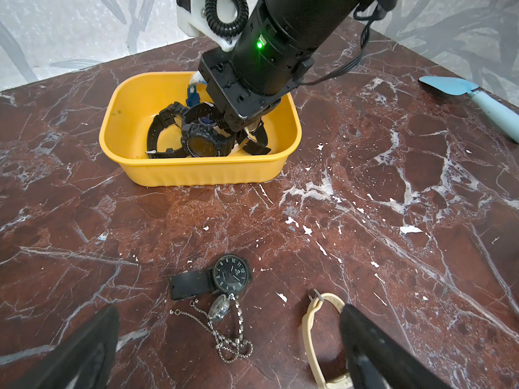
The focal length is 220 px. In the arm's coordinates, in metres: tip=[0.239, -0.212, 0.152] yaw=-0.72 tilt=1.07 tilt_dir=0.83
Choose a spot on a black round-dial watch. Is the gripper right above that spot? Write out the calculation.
Black round-dial watch: pixel (231, 273)
Spot straight below the gripper: (226, 336)
Offset right in the picture ~ 0.005 m
Offset up in the picture ~ 0.055 m
Picture right, in the arm's axes = (cos(yaw), sin(yaw)) = (cos(-0.72), sin(-0.72)) = (0.752, -0.659)
Picture up, in the arm's axes = (-sin(yaw), cos(yaw)) = (0.659, 0.752)
Move = offset right * picture right + offset up * picture up = 0.005 * (0.752, -0.659) + 0.055 * (0.659, 0.752) = (0.040, 0.038) m
New position = tip + move = (0.239, -0.212) + (0.040, 0.038) = (0.279, -0.174) m
Distance to move = sqrt(0.040**2 + 0.038**2) = 0.055 m
Lined up (within 0.02 m)? 0.055 >= 0.02, so no
